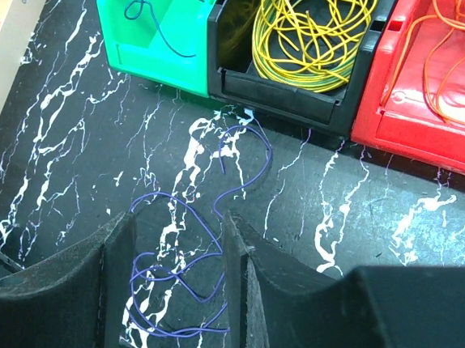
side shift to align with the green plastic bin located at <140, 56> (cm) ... 4.1 to the left
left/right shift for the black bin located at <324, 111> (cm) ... 10.2 to the right
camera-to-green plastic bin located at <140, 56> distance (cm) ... 32.9
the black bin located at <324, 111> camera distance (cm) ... 25.0
